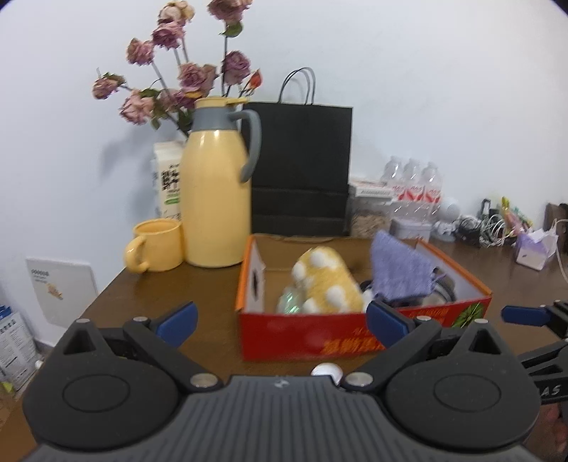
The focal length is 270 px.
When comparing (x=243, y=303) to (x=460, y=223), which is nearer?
(x=243, y=303)

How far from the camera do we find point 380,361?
0.068 metres

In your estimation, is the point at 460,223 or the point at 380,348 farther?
the point at 460,223

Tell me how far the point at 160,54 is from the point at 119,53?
157mm

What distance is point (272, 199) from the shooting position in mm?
607

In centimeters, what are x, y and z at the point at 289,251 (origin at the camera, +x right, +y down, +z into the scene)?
(1.2, 2.5, 47.1)

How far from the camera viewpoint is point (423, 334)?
0.265 ft

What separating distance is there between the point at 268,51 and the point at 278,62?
0.140ft

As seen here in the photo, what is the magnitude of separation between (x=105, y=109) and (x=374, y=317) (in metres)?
0.866

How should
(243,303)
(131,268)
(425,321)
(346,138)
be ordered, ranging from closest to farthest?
1. (425,321)
2. (243,303)
3. (131,268)
4. (346,138)

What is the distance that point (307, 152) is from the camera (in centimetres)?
57.7

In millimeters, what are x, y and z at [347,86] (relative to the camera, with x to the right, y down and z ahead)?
(178, -410, 624)

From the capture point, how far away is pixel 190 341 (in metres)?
0.297

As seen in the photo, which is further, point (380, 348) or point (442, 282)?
point (442, 282)

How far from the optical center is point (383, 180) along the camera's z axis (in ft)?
2.297

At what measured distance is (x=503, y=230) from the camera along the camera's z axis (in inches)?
26.30

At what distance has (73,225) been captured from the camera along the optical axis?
711 mm

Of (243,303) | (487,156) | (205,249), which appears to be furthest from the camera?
(487,156)

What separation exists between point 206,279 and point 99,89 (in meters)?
0.497

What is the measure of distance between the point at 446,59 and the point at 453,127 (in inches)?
9.25

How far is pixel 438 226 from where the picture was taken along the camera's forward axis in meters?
0.724

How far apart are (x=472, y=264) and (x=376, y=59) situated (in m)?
0.611

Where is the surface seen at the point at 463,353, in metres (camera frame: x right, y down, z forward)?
(0.057, 0.036, 0.063)
